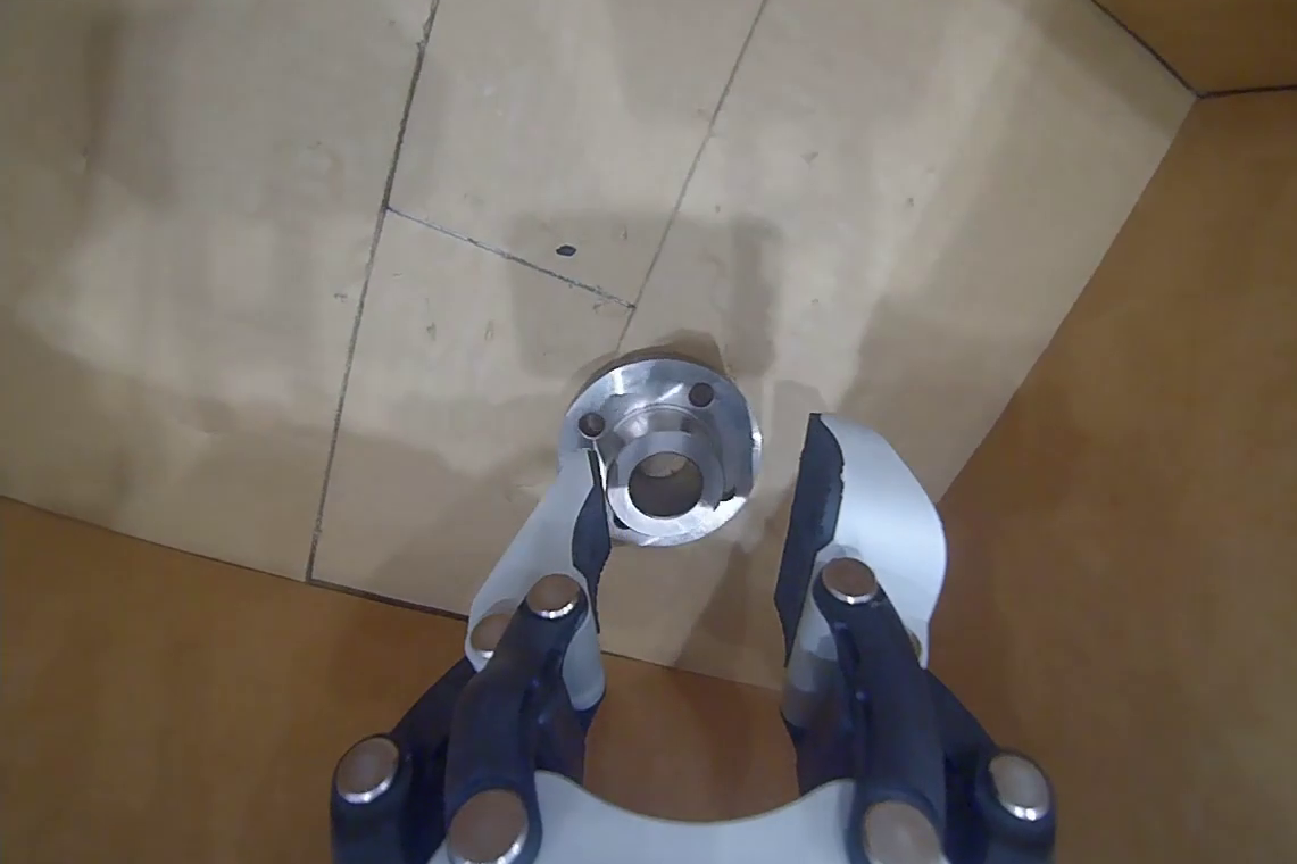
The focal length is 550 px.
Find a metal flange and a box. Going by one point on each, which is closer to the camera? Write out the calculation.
Metal flange: pixel (665, 447), depth ≈ 14.5 cm
Box: pixel (229, 168), depth ≈ 11.6 cm
Comparison: 11.6 < 14.5
Closer to the camera: box
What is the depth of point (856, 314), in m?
0.149
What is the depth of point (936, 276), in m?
0.147
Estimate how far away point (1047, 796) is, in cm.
6.5
